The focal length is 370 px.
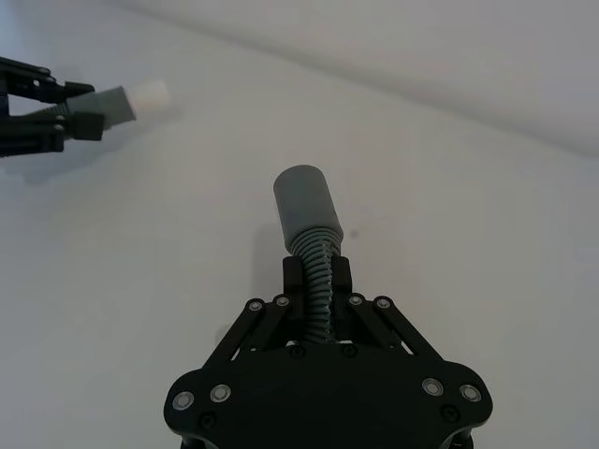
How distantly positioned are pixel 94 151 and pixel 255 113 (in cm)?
12.6

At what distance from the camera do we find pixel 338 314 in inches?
5.87

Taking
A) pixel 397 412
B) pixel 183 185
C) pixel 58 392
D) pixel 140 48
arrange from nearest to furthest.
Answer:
pixel 397 412
pixel 58 392
pixel 183 185
pixel 140 48

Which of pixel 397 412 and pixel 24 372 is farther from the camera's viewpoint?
pixel 24 372

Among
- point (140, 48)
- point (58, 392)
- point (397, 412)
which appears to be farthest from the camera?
point (140, 48)

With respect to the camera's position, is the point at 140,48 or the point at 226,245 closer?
the point at 226,245

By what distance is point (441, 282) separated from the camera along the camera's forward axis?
0.726ft

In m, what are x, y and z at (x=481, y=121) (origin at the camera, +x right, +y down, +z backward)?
(0.149, -0.085, -0.302)

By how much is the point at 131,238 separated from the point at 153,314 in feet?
0.18

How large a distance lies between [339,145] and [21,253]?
22.2 cm

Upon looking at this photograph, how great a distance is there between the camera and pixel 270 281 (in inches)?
8.34

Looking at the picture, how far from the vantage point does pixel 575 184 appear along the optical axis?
26.8 centimetres

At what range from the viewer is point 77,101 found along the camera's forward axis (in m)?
0.23

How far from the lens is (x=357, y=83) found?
0.33 m

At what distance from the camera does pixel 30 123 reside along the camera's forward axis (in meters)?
0.20

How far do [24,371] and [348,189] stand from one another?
0.693ft

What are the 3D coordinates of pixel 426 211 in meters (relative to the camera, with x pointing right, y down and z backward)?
(0.085, -0.008, -0.249)

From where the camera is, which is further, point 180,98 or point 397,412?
point 180,98

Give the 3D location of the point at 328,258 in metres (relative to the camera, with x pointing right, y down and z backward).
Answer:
(0.013, 0.016, -0.169)

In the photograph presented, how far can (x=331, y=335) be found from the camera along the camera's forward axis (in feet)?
0.49

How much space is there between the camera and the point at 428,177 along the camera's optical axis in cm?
26.6

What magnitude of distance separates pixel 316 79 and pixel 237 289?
0.716ft

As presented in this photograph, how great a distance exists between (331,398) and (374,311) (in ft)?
0.18
